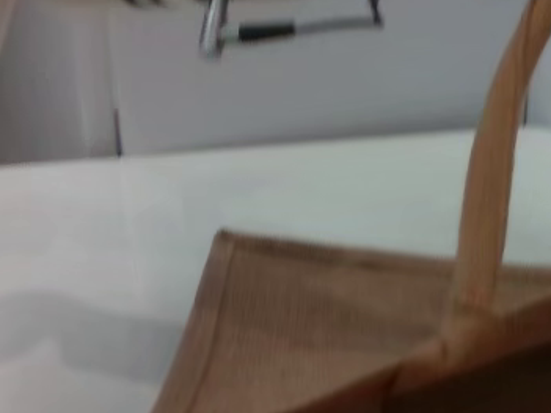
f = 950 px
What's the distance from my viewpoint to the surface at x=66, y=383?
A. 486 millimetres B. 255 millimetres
A. 486 millimetres
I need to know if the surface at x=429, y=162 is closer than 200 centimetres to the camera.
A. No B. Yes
B. Yes
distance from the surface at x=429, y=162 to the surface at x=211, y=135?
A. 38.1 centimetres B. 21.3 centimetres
B. 21.3 centimetres
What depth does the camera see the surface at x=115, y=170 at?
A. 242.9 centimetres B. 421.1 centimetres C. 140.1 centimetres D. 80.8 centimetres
D. 80.8 centimetres
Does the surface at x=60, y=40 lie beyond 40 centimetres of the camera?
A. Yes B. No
A. Yes
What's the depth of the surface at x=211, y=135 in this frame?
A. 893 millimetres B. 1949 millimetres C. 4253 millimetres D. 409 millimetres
A. 893 millimetres
